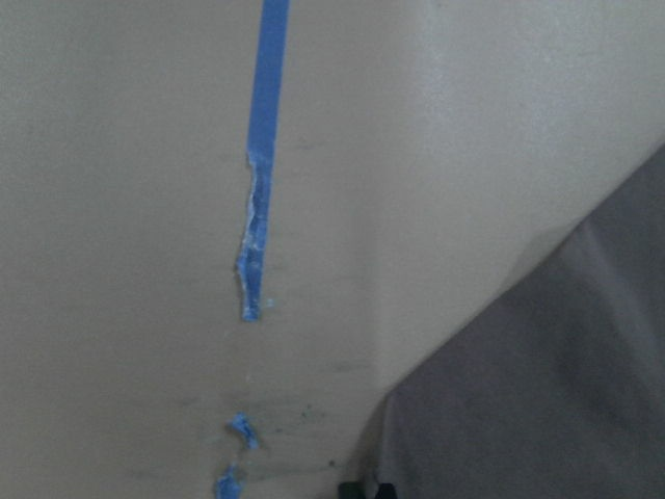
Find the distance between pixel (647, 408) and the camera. 6.8 inches
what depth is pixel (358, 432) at 6.4 inches
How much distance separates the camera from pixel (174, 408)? 6.2 inches
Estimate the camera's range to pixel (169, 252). 6.5 inches
